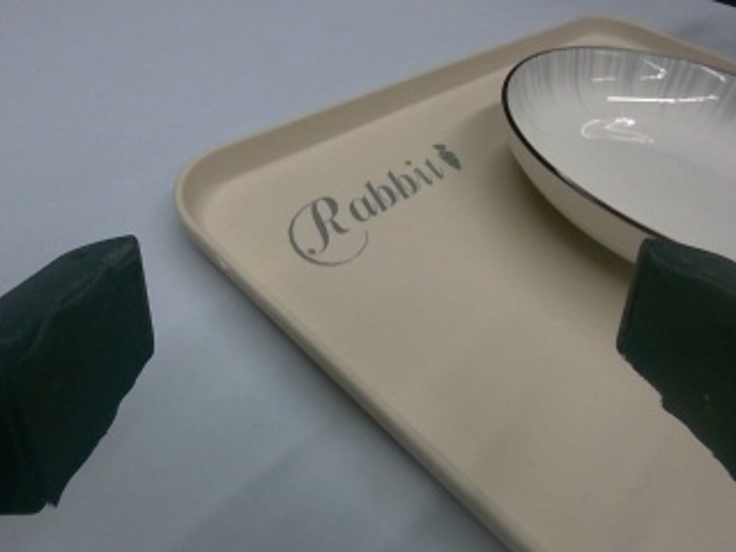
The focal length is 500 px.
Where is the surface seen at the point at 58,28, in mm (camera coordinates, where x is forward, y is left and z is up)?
(274, 175, 140)

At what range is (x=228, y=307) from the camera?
0.515ft

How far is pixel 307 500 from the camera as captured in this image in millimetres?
120

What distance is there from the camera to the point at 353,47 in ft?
1.030

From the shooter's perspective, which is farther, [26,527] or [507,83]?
[507,83]

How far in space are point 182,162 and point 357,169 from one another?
0.074 metres

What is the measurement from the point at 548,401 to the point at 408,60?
23.7 cm

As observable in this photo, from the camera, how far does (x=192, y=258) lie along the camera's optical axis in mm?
169

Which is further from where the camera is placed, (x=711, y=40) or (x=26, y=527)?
(x=711, y=40)

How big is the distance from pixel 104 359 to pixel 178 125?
0.179 m

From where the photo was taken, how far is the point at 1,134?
199 millimetres

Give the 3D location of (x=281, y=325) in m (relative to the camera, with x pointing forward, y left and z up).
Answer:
(0.146, 0.026, -0.015)

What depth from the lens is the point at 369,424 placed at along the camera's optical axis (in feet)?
0.448

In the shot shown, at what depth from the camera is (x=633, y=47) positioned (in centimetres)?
37.8

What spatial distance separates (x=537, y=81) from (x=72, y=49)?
244 mm

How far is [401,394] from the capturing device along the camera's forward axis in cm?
14.4

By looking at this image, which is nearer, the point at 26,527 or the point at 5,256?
the point at 26,527
